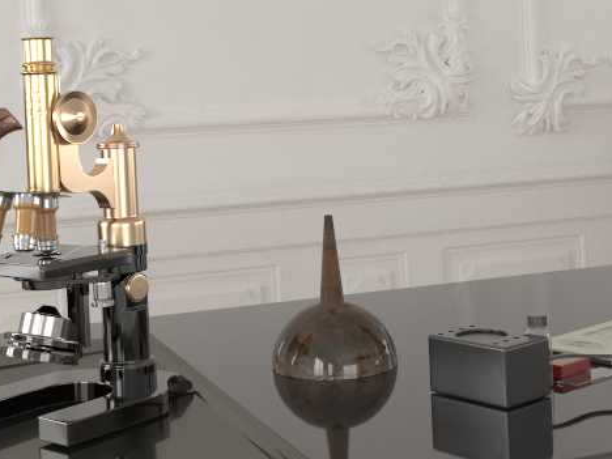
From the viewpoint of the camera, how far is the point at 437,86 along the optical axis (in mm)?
3916

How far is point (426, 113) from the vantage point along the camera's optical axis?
3.92 m

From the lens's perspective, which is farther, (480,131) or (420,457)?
(480,131)

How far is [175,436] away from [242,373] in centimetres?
18

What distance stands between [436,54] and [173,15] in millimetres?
920

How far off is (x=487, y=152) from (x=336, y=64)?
643 millimetres

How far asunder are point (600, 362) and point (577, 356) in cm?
9

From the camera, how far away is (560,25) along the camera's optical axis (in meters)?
4.11

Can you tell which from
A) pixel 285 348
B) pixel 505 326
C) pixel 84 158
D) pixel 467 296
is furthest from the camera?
pixel 84 158

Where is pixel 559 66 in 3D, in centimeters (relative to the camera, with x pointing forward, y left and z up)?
(409, -90, 58)

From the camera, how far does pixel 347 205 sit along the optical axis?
3.85m

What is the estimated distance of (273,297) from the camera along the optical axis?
3.81 metres

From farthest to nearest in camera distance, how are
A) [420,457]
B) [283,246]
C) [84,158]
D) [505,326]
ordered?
[283,246] → [84,158] → [505,326] → [420,457]

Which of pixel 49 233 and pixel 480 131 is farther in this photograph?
pixel 480 131

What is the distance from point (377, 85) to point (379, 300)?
8.55 ft

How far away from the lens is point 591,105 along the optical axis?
13.6 ft

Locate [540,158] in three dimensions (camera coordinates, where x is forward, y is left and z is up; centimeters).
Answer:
(413, -84, 25)

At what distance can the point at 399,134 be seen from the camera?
3.92 metres

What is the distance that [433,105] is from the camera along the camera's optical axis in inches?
154

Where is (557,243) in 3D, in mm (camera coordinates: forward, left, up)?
(4180, -902, -48)

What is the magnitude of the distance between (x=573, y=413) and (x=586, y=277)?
1.92 ft

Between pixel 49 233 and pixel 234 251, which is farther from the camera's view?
pixel 234 251

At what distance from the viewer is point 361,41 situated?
3839mm
